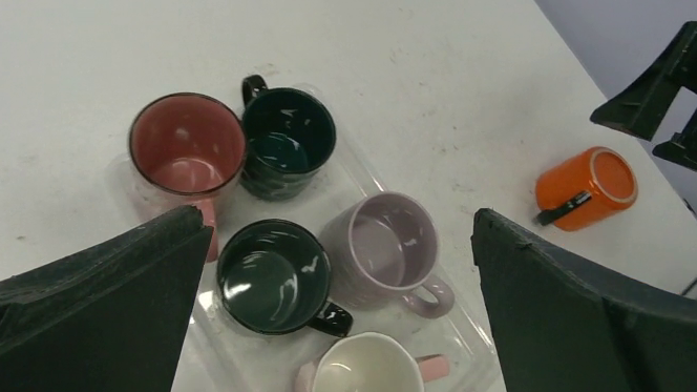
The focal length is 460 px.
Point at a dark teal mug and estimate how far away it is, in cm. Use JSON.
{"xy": [288, 120], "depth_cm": 46.5}
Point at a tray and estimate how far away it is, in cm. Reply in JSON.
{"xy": [238, 365], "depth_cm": 39.9}
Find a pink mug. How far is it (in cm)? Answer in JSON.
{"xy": [186, 132], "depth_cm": 39.2}
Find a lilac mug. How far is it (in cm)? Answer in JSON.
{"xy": [378, 239], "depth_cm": 48.4}
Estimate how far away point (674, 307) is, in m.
0.070
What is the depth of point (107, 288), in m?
0.090
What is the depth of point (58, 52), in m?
0.462
